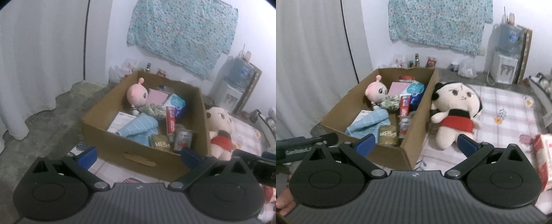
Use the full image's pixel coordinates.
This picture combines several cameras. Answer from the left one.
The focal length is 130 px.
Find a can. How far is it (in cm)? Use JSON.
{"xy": [183, 138], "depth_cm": 34.4}
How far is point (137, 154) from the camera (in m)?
0.266
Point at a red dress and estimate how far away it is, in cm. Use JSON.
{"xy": [221, 143], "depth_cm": 33.4}
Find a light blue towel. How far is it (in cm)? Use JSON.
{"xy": [138, 127], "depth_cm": 35.6}
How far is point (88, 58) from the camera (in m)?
1.285
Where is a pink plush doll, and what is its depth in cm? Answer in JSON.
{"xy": [137, 95], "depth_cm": 44.9}
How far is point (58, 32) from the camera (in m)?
0.756
